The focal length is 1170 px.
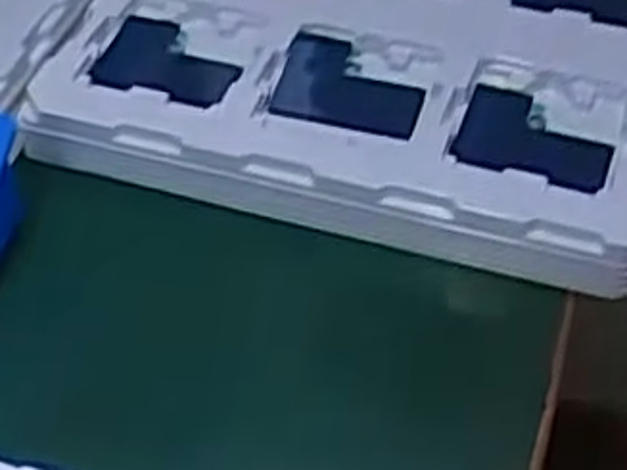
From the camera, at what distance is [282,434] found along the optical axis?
24.97 inches

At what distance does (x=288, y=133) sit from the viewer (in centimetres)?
58.7

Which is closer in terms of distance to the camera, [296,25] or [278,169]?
[278,169]

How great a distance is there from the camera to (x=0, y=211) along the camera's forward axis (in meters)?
0.54

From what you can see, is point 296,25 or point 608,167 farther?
point 296,25

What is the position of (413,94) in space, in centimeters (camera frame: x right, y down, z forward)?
(5.2, -7.3, 60.7)

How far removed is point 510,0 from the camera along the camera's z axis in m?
0.66

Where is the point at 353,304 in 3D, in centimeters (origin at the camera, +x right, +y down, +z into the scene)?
(2.1, 3.6, 60.6)

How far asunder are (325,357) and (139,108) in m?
0.16

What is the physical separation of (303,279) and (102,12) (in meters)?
0.19

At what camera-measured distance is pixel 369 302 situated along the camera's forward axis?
1.988ft

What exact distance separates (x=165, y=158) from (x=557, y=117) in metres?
0.20

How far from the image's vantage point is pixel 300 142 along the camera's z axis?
58.2 centimetres

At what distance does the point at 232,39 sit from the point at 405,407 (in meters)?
0.22

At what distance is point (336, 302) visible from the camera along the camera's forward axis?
60.6 cm

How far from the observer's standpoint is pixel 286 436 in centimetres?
63.4

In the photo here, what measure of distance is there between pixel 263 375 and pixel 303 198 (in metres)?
0.11

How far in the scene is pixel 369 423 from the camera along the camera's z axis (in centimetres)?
63.3

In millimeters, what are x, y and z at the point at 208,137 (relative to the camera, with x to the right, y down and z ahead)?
(-53, -49, 583)

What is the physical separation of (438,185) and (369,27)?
4.81 inches
